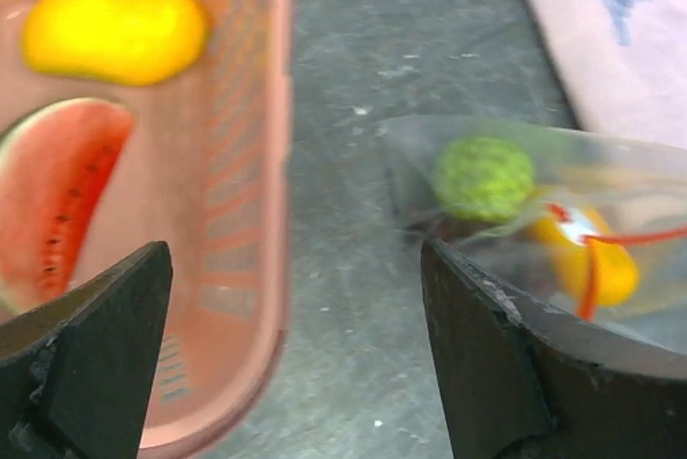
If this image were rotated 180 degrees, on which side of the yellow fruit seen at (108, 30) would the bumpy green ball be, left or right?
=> Left
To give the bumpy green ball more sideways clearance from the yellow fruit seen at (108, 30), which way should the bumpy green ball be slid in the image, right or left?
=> Right
